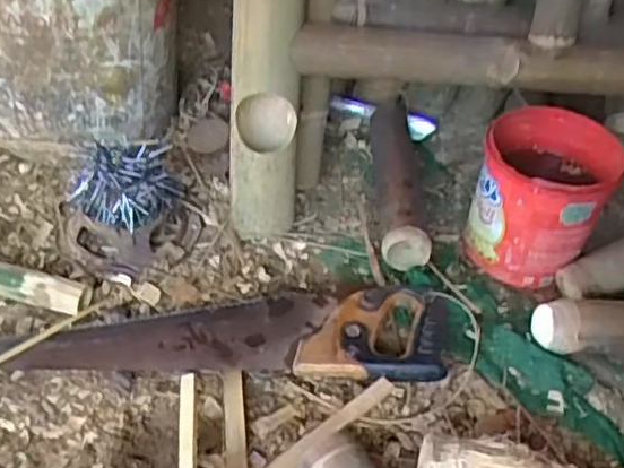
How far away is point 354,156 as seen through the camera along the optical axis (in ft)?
3.211

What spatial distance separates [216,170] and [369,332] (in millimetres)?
306

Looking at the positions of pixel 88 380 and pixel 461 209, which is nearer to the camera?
pixel 88 380

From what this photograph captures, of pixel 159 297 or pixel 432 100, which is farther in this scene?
pixel 432 100

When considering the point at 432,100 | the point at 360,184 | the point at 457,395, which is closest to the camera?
the point at 457,395

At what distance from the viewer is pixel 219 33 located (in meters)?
1.183

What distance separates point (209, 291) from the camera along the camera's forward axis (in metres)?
0.790

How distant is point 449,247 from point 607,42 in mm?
296

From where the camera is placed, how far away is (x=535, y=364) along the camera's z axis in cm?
73.5

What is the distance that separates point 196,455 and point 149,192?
0.289 meters

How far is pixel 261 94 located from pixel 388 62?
139mm

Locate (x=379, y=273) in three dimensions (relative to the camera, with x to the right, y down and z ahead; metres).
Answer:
(0.075, 0.044, 0.817)

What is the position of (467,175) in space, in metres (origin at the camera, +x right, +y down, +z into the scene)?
(0.210, -0.079, 0.996)

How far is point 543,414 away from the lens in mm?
711

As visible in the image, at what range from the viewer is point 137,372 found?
0.691 meters

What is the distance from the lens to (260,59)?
73.0 cm

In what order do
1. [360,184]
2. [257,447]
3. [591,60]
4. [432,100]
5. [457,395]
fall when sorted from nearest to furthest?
1. [257,447]
2. [457,395]
3. [591,60]
4. [360,184]
5. [432,100]

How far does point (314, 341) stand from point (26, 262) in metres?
0.348

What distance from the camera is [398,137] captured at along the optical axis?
1017mm

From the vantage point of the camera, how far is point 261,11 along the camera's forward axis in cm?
72.2

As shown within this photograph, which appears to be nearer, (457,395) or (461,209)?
(457,395)

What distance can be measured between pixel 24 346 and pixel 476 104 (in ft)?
2.316

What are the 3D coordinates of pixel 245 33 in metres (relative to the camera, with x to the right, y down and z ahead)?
(-0.066, -0.201, 0.721)
